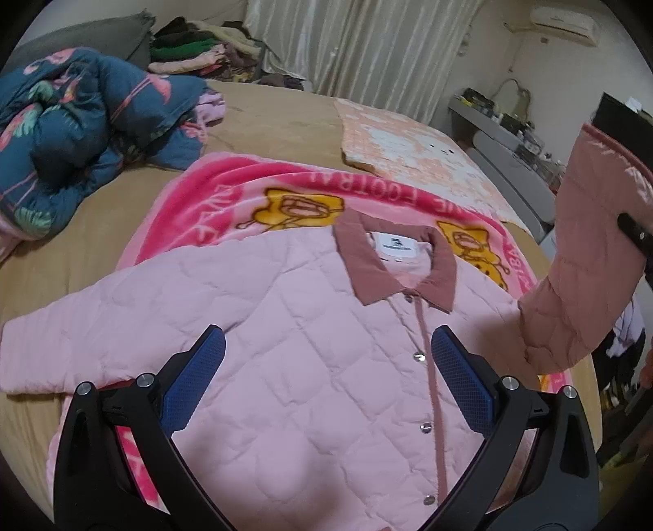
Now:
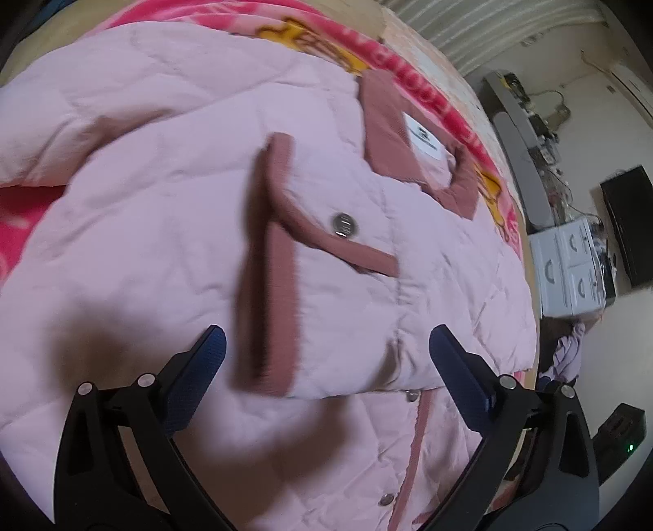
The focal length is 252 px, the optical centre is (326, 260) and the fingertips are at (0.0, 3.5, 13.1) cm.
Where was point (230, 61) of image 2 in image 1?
[252, 269]
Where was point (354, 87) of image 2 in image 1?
[333, 242]
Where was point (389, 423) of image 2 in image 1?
[411, 448]
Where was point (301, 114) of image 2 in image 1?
[306, 289]
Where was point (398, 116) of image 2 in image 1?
[369, 250]
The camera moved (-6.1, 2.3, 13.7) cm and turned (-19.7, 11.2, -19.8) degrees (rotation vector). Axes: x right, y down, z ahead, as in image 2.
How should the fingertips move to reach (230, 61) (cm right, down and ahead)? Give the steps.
Same point in image 1: (252, 269)
Lens distortion: too large to triangulate
Depth by eye ≈ 14.4 cm
Right of the camera ≈ -7.7 cm
Down from the camera ≈ -16.0 cm
Offset = (right, down, depth) − fingertips = (-7.7, -16.0, 14.4) − (0.0, 3.5, 13.1) = (-7.7, -19.5, 1.3) cm
Between the fingers? no
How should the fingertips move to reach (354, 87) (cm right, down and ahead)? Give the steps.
Same point in image 1: (333, 242)
Lens distortion: too large to triangulate
Depth by eye ≈ 22.7 cm
Right of the camera ≈ 3.1 cm
Down from the camera ≈ -18.8 cm
Offset = (right, down, depth) − fingertips = (3.1, -18.8, 22.7) − (0.0, 3.5, 13.1) = (3.1, -22.3, 9.6) cm
Between the fingers? no
